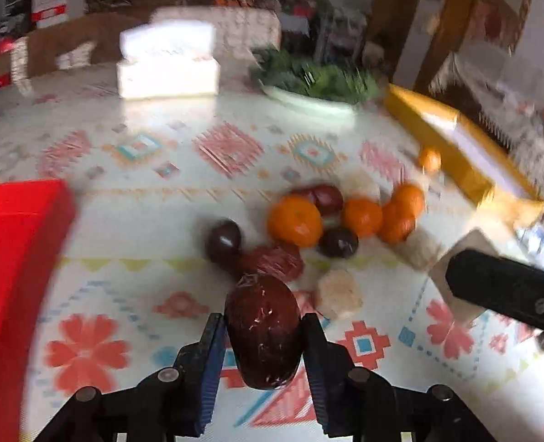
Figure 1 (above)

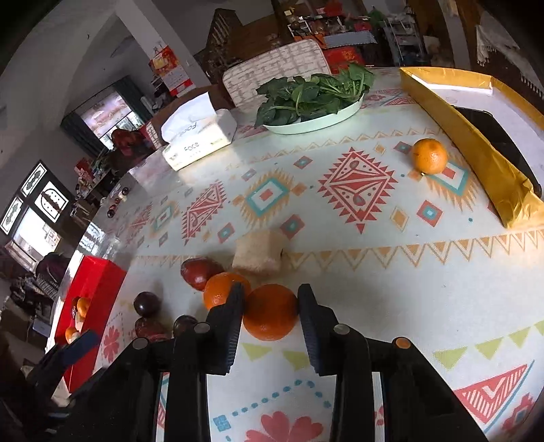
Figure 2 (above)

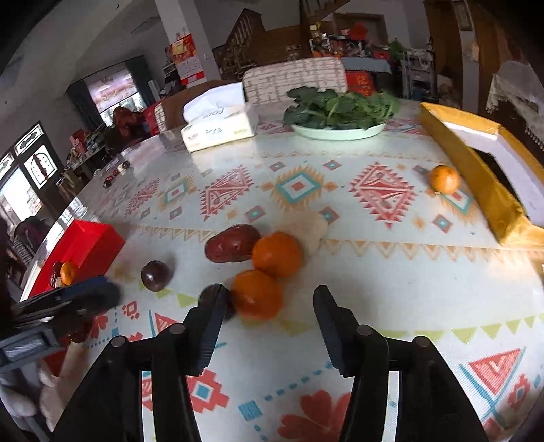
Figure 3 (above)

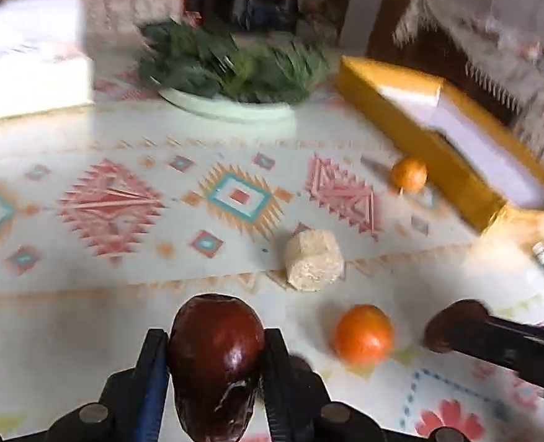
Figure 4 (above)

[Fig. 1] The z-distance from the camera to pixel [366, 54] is 316.2 cm.
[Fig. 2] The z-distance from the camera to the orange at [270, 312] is 10.7 cm.
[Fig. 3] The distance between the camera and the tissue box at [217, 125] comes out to 33.5 cm.
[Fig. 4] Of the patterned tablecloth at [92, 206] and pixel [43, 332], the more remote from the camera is the patterned tablecloth at [92, 206].
